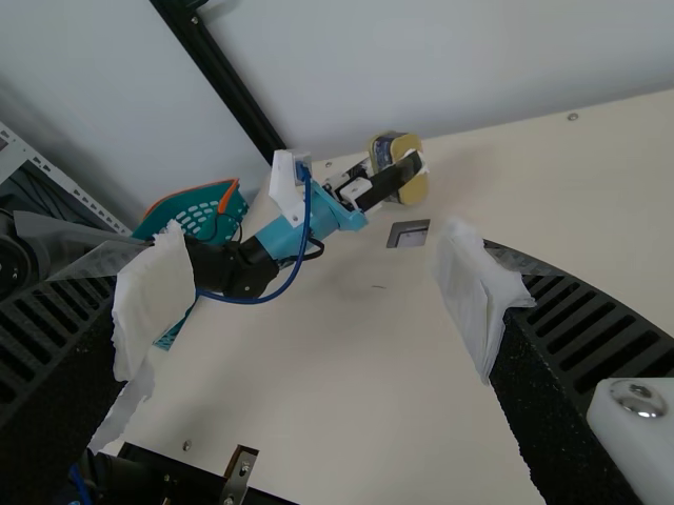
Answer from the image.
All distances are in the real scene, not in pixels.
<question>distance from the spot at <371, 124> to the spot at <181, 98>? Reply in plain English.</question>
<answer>Straight-line distance, the spot at <371, 124> to the spot at <181, 98>: 44 cm.</answer>
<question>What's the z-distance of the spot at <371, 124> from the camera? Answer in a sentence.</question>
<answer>The picture puts the spot at <371, 124> at a depth of 81 cm.</answer>
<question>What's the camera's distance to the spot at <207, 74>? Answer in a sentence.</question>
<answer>Relative to the camera, the spot at <207, 74> sits at a depth of 80 cm.</answer>
